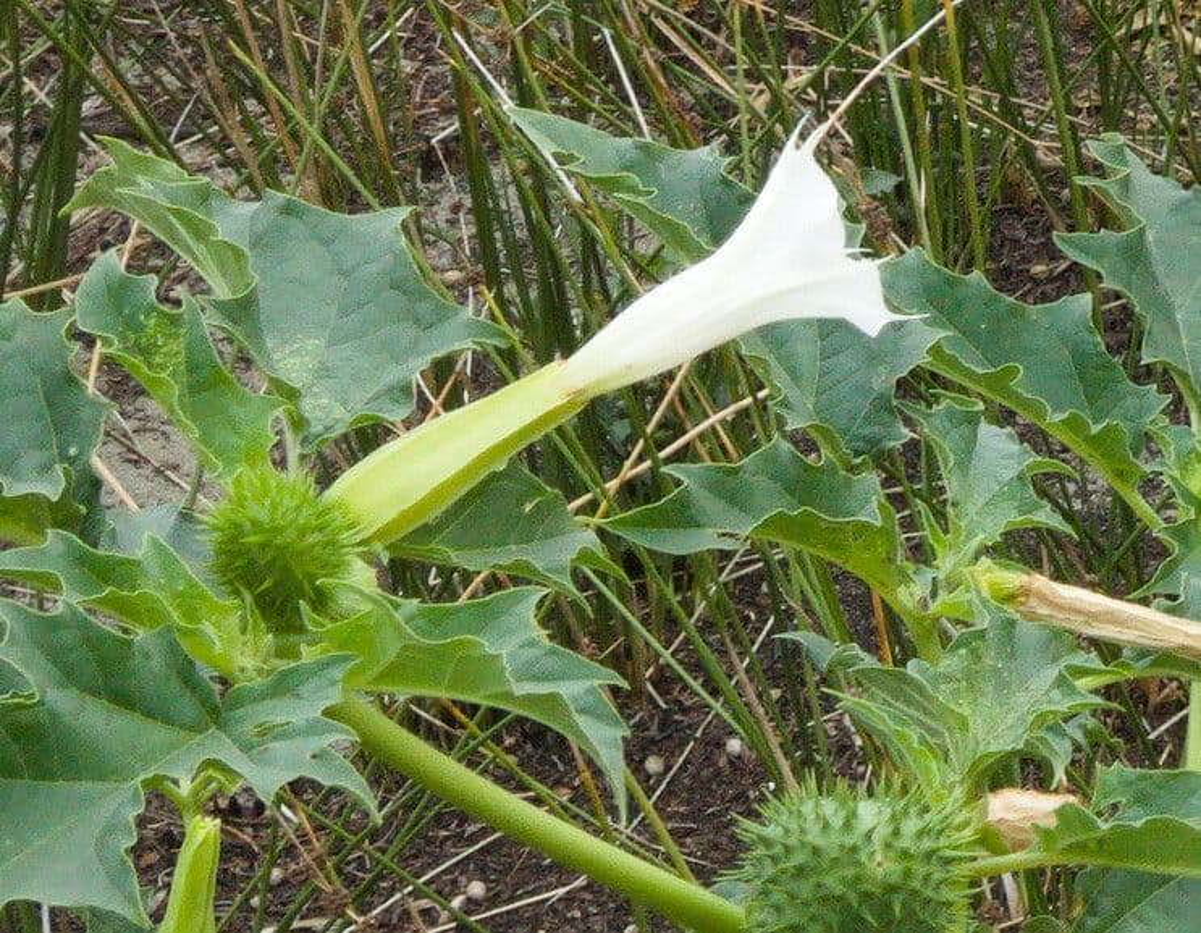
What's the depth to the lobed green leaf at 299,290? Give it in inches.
16.3 inches
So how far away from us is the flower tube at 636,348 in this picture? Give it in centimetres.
38.2 centimetres
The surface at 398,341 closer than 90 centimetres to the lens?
Yep
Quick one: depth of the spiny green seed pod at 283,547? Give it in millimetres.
361 millimetres
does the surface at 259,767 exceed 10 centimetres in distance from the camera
Yep
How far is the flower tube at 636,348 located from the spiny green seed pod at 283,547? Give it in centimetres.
5.9 centimetres
